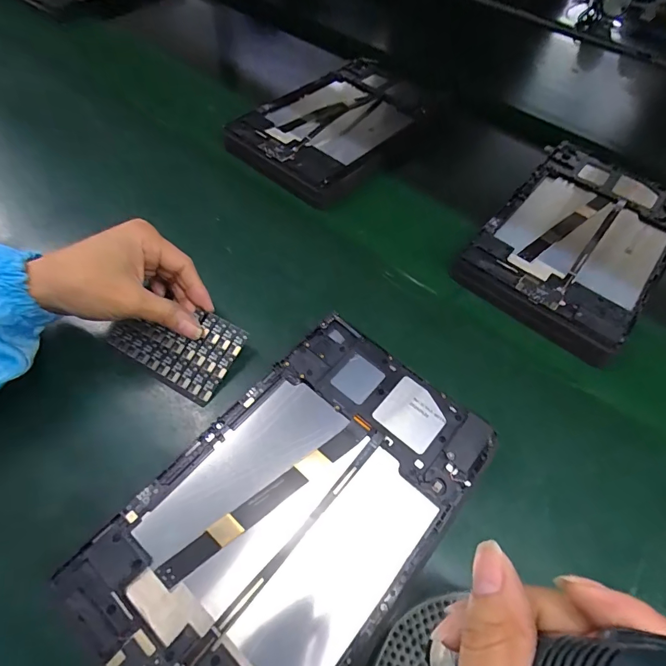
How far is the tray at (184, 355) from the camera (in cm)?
32.5
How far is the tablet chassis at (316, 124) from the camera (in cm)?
50.4
